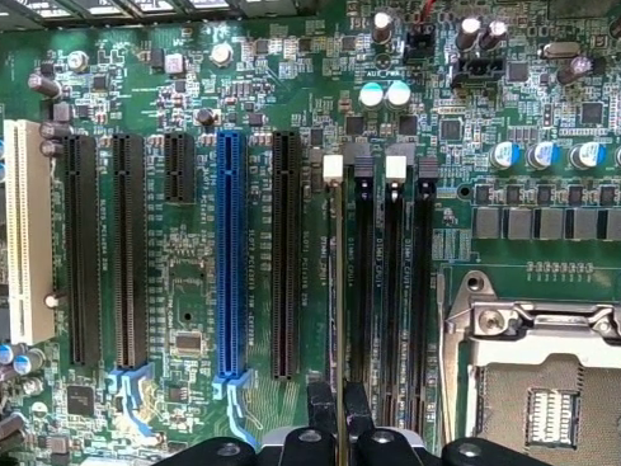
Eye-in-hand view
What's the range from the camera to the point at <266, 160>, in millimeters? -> 188 mm.
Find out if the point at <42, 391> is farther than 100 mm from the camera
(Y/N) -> Y.
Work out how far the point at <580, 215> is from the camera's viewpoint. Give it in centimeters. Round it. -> 17 cm.
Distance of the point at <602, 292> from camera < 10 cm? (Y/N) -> N.
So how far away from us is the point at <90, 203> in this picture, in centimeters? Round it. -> 19 cm.
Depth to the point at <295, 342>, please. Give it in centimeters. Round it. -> 18 cm.
